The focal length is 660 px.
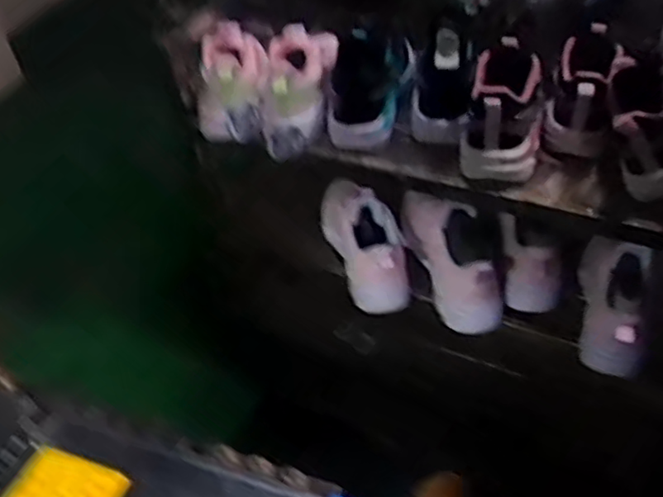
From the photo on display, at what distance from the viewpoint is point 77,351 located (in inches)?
95.42

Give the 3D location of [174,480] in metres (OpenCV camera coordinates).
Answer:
(-0.124, 0.183, 0.517)

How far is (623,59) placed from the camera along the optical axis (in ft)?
2.163

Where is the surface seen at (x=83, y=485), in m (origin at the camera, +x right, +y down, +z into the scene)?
(-0.194, 0.185, 0.514)

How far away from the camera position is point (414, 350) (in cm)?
110.6

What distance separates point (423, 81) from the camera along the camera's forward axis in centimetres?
76.8

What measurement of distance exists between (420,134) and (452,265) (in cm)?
16.6

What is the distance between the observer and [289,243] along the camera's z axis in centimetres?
105.2

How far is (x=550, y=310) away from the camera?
0.852 metres

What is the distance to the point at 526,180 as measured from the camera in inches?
29.16

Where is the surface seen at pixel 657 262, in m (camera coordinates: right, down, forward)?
(0.369, 0.015, 0.745)

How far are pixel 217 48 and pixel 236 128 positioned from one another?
0.343ft

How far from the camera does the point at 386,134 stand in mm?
805

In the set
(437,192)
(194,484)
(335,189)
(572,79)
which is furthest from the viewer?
(335,189)

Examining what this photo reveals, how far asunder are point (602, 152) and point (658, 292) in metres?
0.176

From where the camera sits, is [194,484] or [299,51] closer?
[194,484]

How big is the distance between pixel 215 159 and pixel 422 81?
0.391m

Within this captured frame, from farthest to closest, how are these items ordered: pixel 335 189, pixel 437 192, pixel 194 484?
pixel 335 189, pixel 437 192, pixel 194 484

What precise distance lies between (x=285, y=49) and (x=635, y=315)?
522mm

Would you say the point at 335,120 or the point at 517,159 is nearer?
the point at 517,159

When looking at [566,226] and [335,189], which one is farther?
[335,189]

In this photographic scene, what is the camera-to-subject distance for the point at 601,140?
2.425 feet

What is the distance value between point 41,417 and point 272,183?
1.751 ft
